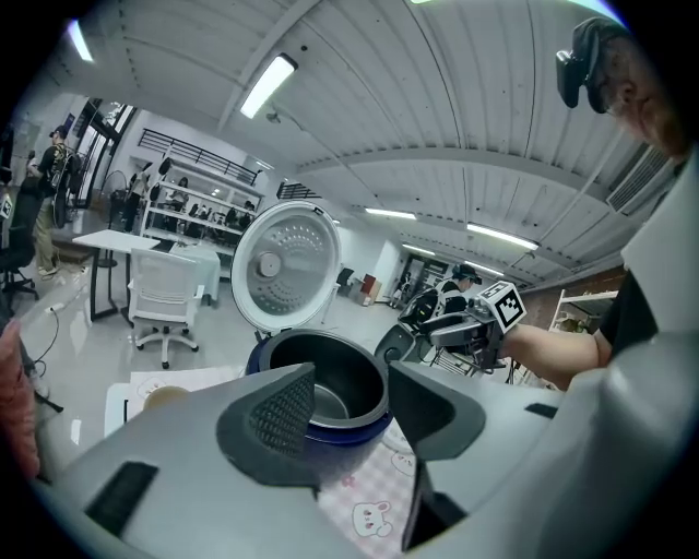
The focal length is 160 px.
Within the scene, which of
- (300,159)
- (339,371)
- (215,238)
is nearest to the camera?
(339,371)

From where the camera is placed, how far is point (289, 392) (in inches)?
3.21

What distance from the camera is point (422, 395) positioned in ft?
0.238

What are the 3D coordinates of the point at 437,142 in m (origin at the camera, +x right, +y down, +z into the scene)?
(1.045, -1.653, 1.462)

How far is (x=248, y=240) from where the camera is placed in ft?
0.727

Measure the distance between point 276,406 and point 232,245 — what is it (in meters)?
3.604

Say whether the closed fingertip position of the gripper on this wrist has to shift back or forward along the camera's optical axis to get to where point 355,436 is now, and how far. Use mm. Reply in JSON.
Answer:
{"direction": "forward", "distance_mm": 55}

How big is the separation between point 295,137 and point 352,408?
11.123ft

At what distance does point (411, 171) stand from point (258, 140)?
115.44 inches

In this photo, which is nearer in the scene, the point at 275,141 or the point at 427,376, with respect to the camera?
the point at 427,376

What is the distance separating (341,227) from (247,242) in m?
4.826

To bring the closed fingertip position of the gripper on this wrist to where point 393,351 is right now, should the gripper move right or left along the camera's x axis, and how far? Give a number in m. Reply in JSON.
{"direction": "right", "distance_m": 0.427}

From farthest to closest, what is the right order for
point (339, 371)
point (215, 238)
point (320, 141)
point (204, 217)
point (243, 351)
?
1. point (215, 238)
2. point (204, 217)
3. point (320, 141)
4. point (243, 351)
5. point (339, 371)

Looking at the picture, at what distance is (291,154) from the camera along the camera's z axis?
276.0cm

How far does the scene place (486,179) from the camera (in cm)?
159.4

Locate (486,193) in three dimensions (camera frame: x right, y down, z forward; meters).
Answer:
(2.028, -1.309, 1.842)

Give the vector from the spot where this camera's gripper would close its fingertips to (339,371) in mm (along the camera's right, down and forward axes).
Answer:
(-30, 160, 258)

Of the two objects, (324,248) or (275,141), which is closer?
(324,248)

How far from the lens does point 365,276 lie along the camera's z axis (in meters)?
4.670

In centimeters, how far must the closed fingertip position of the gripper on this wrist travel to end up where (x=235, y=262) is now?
21.9

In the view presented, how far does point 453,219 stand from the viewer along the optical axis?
3.095 metres

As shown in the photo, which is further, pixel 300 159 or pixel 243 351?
pixel 300 159

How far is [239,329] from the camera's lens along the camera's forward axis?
1.717 m

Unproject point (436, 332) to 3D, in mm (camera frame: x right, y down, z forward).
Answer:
(161, 92, 277)

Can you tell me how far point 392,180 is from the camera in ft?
8.749

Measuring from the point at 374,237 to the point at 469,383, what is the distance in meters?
4.725

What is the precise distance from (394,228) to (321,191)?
225.0 cm
